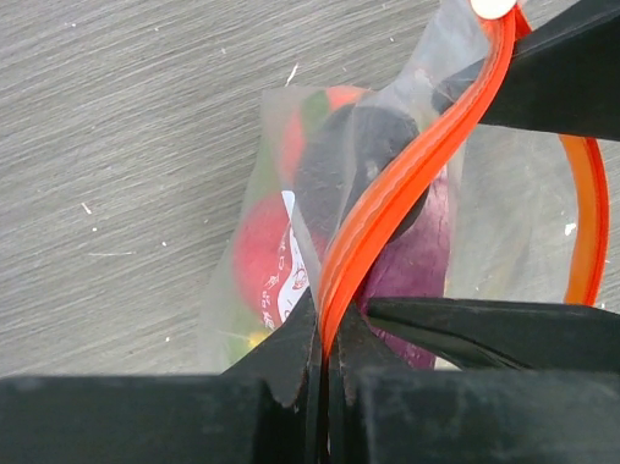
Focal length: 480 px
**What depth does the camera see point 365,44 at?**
Somewhere near 36.6 cm.

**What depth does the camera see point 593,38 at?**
Somewhere near 12.3 cm.

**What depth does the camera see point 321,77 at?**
Somewhere near 36.8 cm.

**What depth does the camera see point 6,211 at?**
Somewhere near 38.0 cm.

